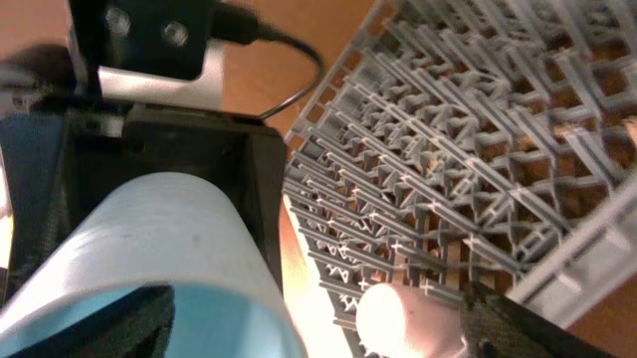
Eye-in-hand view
how far should the hand go to the side and up or down to be in front of the cup at (169, 240) left 3.7 centimeters, up 2.2 centimeters
For alignment with the rack at (438, 211), would you move the gripper left or right? right
Question for the scene: gripper goes 10 centimeters ahead in its facing direction — is the rack at (438, 211) still beyond it? yes
